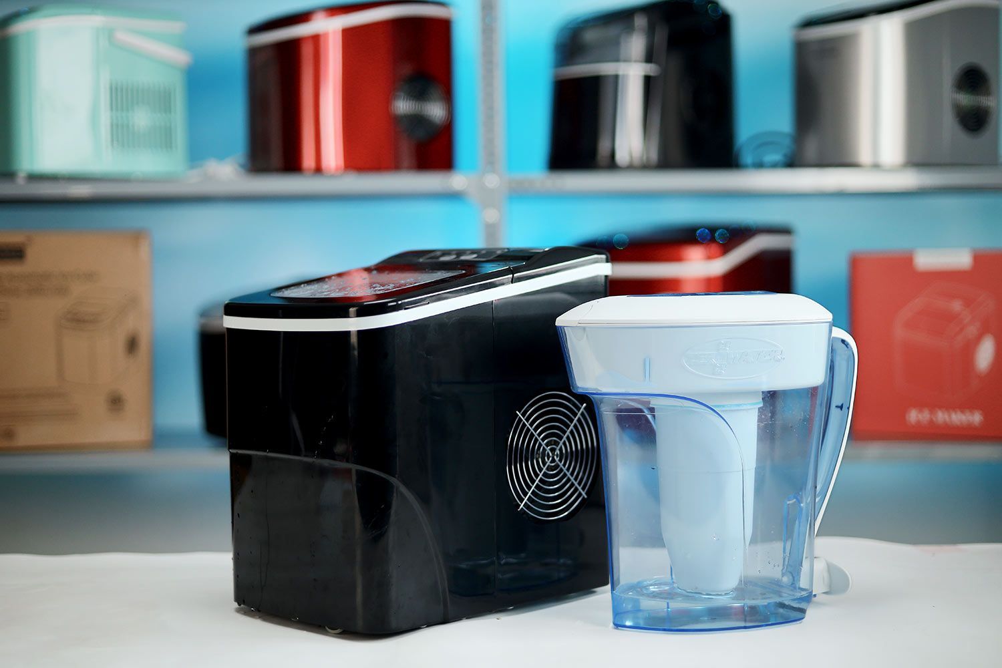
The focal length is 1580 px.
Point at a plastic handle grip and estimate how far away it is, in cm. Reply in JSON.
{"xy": [837, 415], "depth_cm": 126.5}
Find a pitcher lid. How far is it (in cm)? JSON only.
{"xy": [697, 310], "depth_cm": 118.1}
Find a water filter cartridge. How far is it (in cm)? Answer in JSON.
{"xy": [707, 487], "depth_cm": 120.2}
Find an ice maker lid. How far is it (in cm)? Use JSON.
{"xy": [416, 286], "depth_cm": 124.1}
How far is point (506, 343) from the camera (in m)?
1.278
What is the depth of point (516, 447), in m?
1.287
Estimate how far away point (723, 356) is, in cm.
117.6
